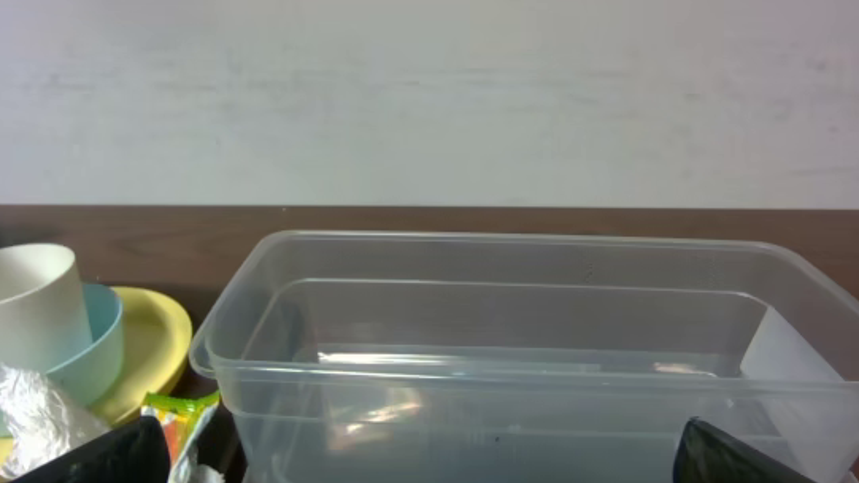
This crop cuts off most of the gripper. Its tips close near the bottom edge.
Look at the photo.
**Robot self-check: advance 300 millimeters in gripper direction; still short of the white tissue at pixel (50,423)?
a: Yes
b: No**
b: No

**How far must you still advance to be level with the plain round white cup?
a: 366 millimeters
b: 178 millimeters**
b: 178 millimeters

**If the gripper were to line up with the white tissue at pixel (50,423), would it shift left or right?
a: right
b: left**
b: left

**Is the plain round white cup left or right of the robot hand?
a: right
b: left**
b: left

